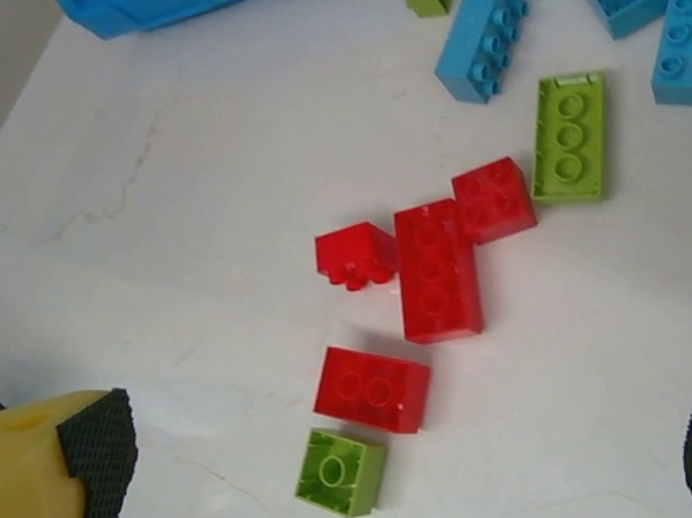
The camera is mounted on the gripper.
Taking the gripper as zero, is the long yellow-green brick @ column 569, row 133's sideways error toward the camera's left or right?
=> right
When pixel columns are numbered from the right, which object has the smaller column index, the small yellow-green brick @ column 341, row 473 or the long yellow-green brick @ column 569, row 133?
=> the long yellow-green brick
